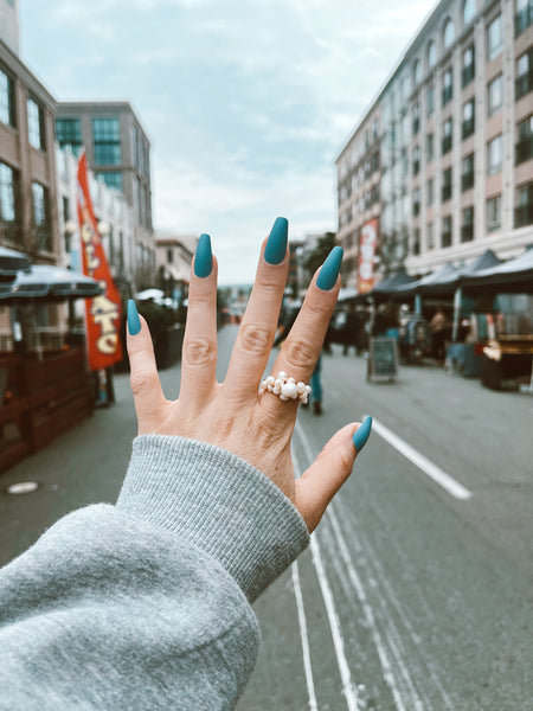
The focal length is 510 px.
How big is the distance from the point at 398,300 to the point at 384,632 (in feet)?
70.7

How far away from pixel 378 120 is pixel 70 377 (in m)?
16.2

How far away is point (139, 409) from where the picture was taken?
3.62 ft

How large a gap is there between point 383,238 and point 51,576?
126ft

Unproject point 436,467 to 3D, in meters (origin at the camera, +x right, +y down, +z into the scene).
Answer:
(1.83, 1.21, 5.50)

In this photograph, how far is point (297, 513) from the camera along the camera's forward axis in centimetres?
98

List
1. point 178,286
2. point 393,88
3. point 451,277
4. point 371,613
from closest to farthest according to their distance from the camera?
1. point 371,613
2. point 393,88
3. point 451,277
4. point 178,286

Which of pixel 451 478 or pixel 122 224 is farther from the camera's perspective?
pixel 122 224

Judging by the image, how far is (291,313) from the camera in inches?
276

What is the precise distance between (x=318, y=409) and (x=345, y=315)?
52.6ft

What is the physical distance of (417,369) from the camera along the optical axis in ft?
50.6

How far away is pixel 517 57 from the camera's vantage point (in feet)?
77.5

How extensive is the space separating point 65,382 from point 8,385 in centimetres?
174

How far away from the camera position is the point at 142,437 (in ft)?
3.41

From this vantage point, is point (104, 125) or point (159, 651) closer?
point (159, 651)

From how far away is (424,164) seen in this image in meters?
34.1

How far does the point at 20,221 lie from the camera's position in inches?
659

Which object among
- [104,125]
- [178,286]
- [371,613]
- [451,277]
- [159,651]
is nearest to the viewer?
[159,651]

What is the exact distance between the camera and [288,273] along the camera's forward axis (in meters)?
1.04

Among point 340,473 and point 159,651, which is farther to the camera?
point 340,473

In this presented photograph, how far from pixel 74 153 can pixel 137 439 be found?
33.7 meters

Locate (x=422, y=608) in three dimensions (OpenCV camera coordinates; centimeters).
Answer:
(87, 141, 283)

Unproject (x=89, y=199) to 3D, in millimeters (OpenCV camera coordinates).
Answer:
(-3334, -2933, 9602)
